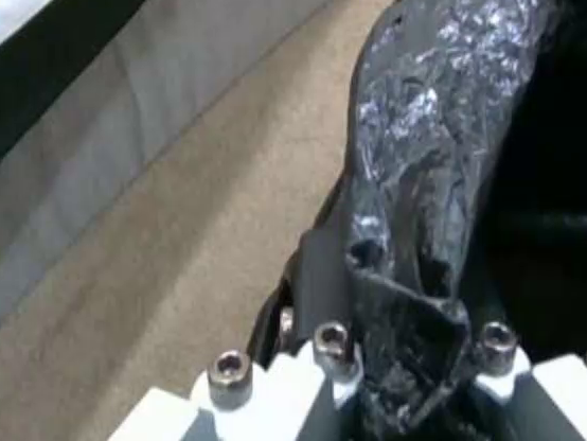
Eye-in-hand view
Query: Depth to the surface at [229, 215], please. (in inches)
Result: About 22.8 inches.
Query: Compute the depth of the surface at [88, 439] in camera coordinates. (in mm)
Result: Around 470 millimeters.
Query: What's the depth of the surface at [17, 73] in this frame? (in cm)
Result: The depth is 34.4 centimeters.
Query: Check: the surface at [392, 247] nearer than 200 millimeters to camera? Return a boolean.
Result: True
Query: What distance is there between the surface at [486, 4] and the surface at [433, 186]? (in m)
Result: ~0.038 meters
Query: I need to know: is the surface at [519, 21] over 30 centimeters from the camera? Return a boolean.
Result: False
